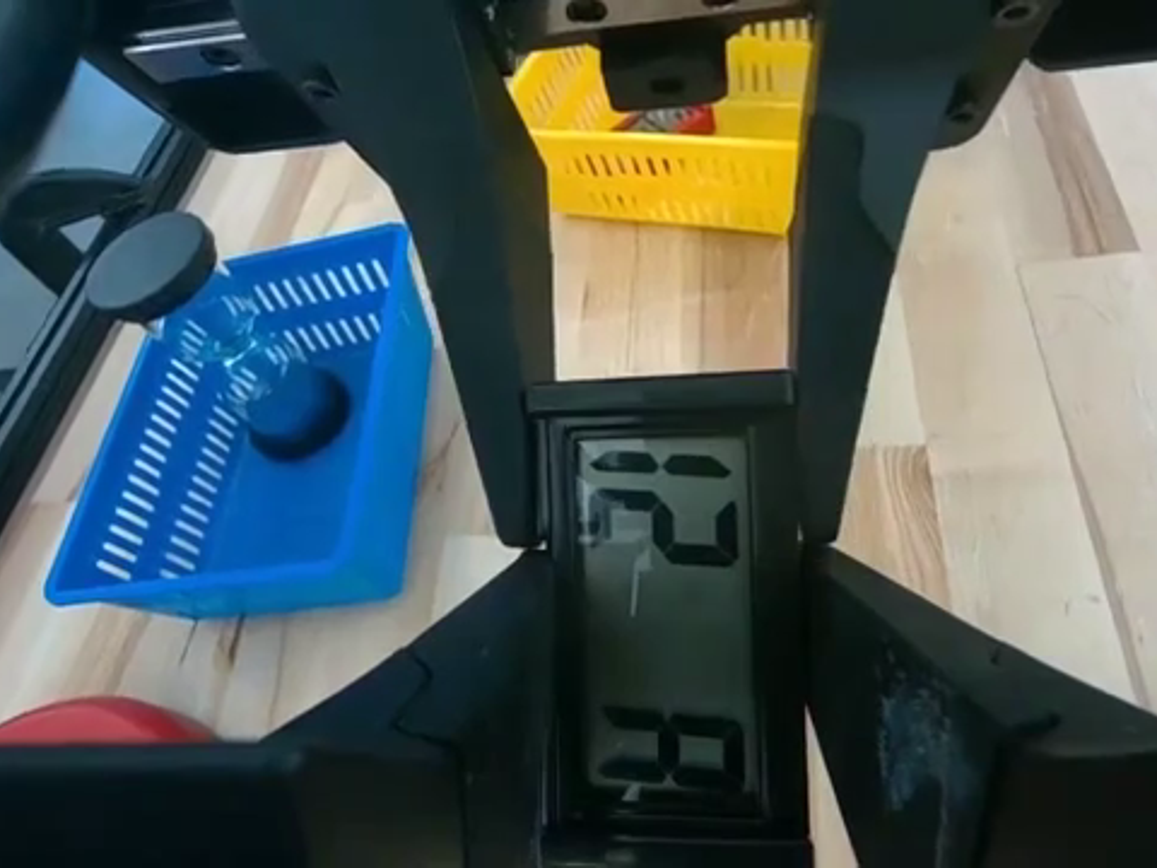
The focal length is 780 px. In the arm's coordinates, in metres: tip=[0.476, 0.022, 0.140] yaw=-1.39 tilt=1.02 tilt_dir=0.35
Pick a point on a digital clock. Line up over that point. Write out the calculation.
Digital clock: pixel (661, 632)
Where the gripper would land: (682, 577)
Gap right in the image ~ -0.002 m
Gap up in the image ~ -0.012 m
Image right, in the arm's axes = (cos(yaw), sin(yaw)) = (cos(-1.39), sin(-1.39)) = (0.180, -0.984)
Image up, in the arm's axes = (-sin(yaw), cos(yaw)) = (0.984, 0.180)
Move = gap right * image right + gap up * image up = -0.002 * (0.180, -0.984) + (-0.012) * (0.984, 0.180) = (-0.012, 0.000) m
Goal = tip + move = (0.476, 0.022) + (-0.012, 0.000) = (0.464, 0.022) m
Length of the move = sqrt((-0.012)**2 + 0.000**2) = 0.012 m
Lined up to begin with (within 0.02 m)? 0.012 < 0.02, so yes
